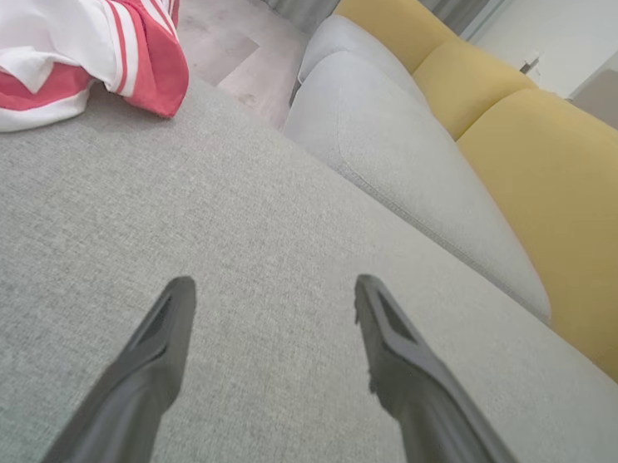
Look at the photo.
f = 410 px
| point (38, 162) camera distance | 0.187 m |
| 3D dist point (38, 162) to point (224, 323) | 0.120 m |
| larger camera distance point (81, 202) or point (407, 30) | Point (407, 30) |
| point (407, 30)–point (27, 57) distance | 2.787 m |
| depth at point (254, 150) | 0.342 m |
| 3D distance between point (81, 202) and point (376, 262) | 0.218 m |
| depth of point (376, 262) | 0.328 m |
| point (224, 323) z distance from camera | 0.192 m |
